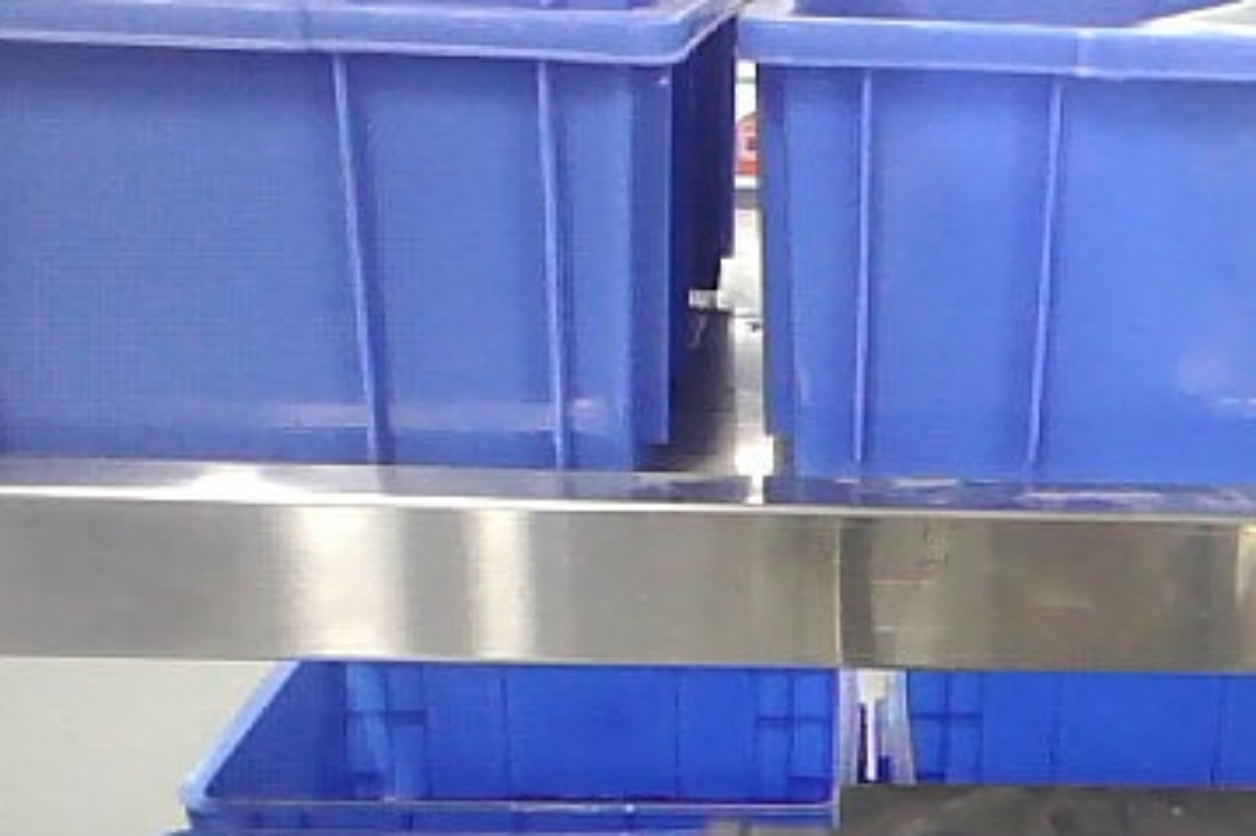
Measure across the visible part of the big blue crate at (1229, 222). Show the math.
Real size ≈ 15.6 cm
Opposite edges: (1221, 479), (1235, 35)
Apparent size = √((1235 - 1221)² + (479 - 35)²) = 444 px
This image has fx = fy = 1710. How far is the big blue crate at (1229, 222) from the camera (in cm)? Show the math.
Distance = focal length × real size / apparent size = 1710 × 15.6 / 444 = 60.1 cm
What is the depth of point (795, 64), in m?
0.558
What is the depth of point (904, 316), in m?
0.599
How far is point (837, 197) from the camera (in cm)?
57.9
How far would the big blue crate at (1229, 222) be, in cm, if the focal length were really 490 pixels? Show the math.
Distance = focal length × real size / apparent size = 490 × 15.6 / 444 = 17.2 cm
